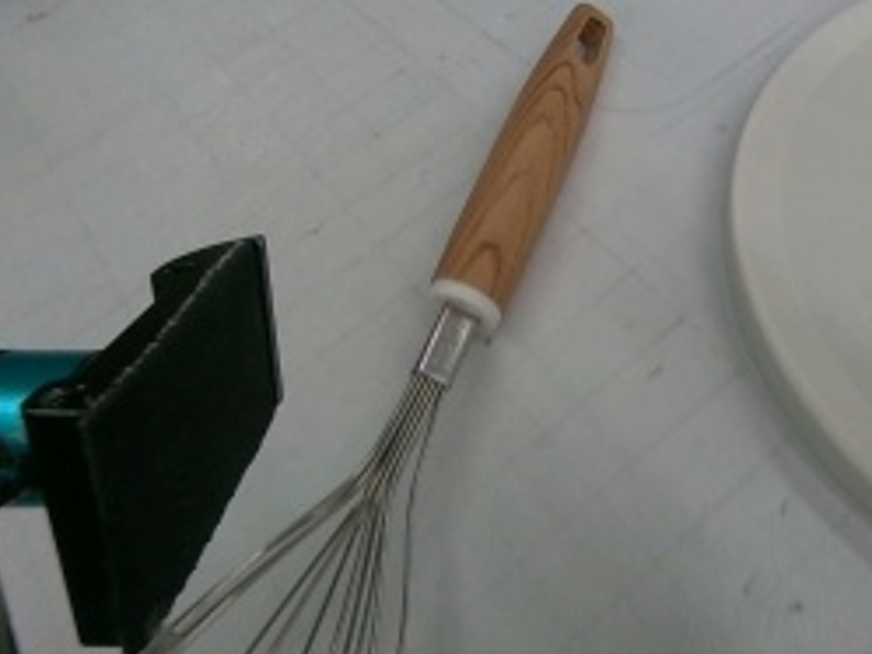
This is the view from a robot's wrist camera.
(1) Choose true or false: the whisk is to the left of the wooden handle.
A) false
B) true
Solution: B) true
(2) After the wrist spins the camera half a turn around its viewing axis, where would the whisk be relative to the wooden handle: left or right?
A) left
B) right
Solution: B) right
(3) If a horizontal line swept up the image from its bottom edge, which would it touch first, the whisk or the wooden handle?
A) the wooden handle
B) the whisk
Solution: B) the whisk
